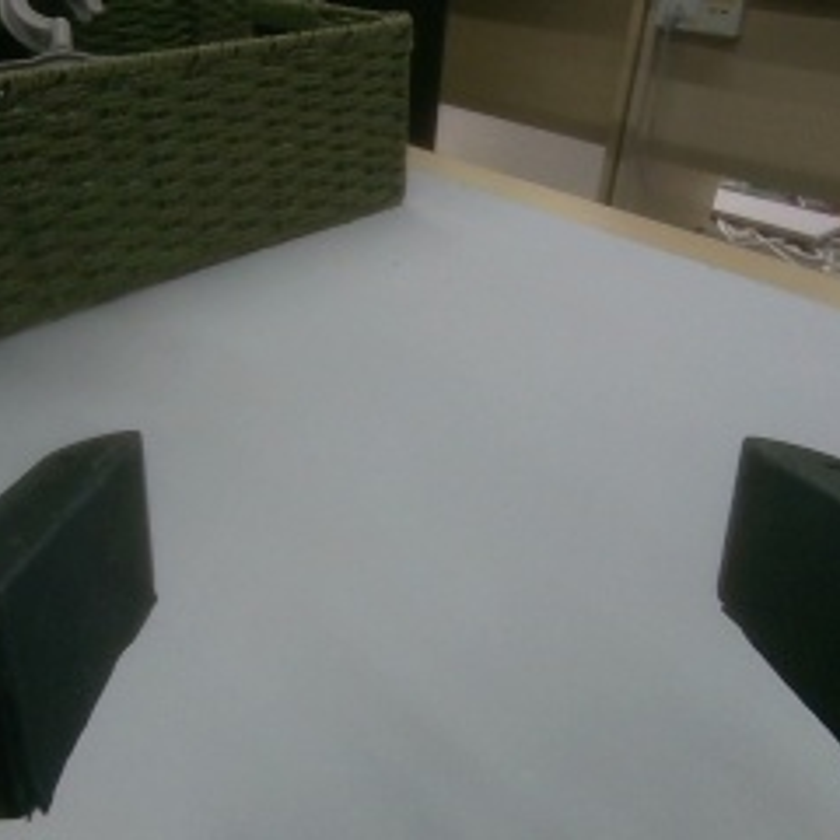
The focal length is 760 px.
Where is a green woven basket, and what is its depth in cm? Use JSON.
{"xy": [134, 166], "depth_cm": 39.7}
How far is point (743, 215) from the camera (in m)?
2.188
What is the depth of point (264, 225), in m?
0.469
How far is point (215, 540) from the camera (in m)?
0.271
